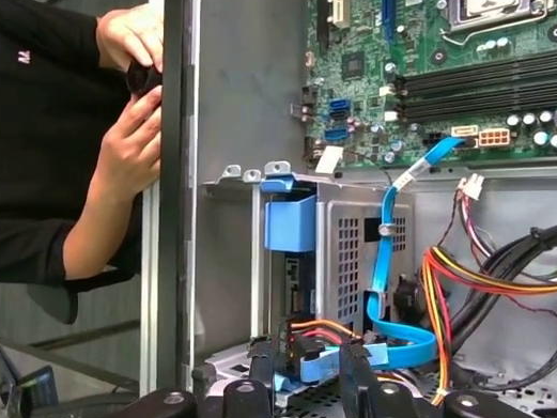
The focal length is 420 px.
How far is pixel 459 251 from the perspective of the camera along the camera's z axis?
1.030ft

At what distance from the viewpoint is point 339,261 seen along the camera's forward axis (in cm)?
24.4

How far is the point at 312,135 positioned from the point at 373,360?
0.835 feet

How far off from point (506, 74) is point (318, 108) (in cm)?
15.4

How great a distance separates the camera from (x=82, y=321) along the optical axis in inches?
77.83

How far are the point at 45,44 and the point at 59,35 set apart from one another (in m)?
0.027

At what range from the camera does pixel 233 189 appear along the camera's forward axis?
0.982 feet

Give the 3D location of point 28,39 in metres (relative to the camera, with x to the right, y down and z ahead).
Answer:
(-0.404, -0.274, 0.664)

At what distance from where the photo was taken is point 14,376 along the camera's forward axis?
3.271 feet

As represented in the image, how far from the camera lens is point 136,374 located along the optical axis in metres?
1.781

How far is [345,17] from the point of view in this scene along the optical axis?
0.355m

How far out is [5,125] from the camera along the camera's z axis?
0.638 metres

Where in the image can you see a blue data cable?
(384, 244)

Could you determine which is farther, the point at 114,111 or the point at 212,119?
the point at 114,111

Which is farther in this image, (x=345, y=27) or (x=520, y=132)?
(x=345, y=27)

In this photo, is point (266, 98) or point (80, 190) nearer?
point (266, 98)

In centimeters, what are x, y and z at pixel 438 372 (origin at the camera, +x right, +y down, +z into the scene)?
(10.1, 10.2, 26.7)

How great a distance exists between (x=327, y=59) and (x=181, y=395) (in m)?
0.329
